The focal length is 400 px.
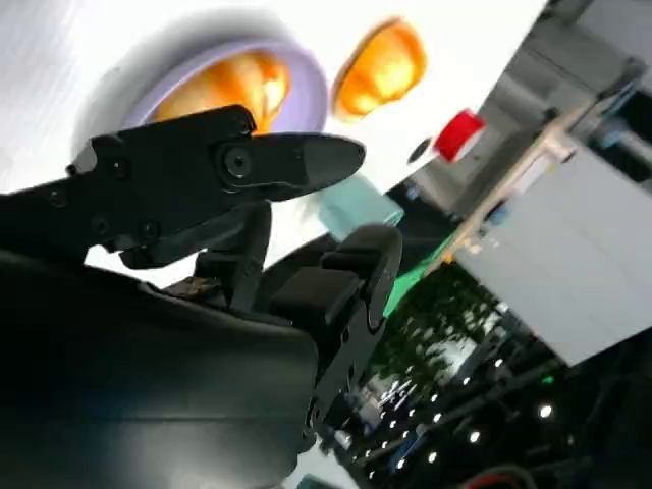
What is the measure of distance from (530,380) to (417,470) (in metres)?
1.77

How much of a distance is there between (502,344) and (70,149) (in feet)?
16.90

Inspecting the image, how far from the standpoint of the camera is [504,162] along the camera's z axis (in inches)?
86.36

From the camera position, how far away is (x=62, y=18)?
176 mm

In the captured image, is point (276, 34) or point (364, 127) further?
point (364, 127)

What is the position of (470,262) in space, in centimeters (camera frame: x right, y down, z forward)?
(99.4, 9.8, 275.7)

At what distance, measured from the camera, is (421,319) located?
4.26 metres

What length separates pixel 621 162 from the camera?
8.170 feet

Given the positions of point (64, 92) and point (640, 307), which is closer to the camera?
point (64, 92)

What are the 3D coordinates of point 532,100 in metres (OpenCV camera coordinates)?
(1.119, -0.805, 2.150)

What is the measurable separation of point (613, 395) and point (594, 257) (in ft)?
7.51

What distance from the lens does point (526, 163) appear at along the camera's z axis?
198.5 centimetres

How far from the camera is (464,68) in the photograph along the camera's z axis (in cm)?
59.0

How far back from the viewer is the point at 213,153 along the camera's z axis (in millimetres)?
81

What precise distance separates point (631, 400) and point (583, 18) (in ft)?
10.10

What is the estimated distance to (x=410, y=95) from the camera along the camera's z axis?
52.6cm

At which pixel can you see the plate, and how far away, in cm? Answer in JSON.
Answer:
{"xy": [164, 84], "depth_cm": 21.8}

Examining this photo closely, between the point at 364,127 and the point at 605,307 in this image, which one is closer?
the point at 364,127
